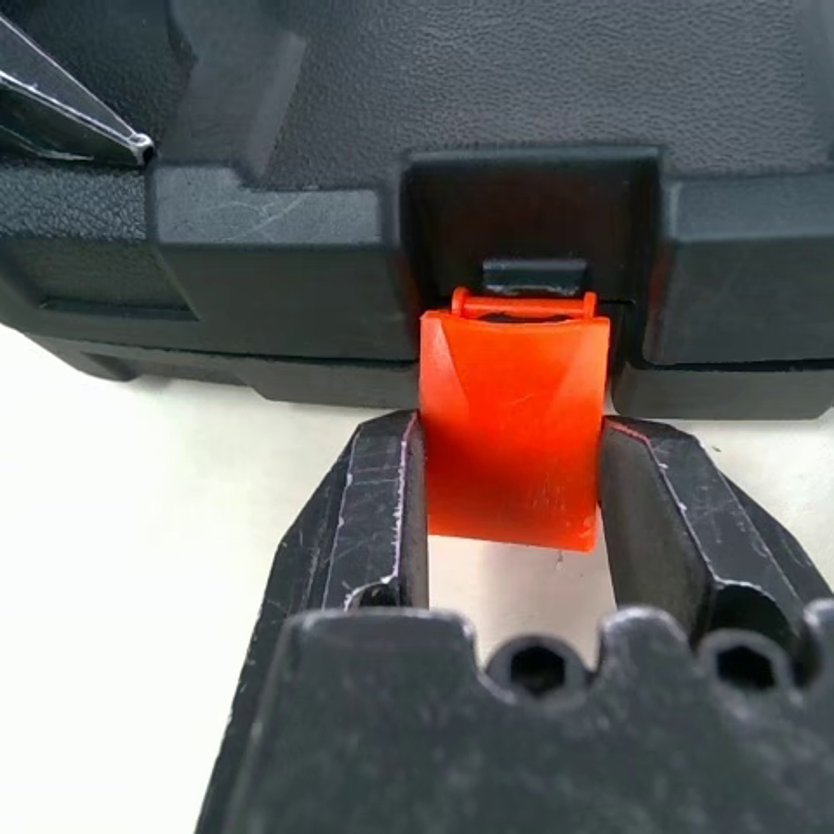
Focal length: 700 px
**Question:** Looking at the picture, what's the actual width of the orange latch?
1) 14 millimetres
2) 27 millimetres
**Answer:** 2

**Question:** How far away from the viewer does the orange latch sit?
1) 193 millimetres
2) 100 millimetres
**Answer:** 2

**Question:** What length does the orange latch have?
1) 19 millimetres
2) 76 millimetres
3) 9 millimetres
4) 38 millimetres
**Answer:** 4

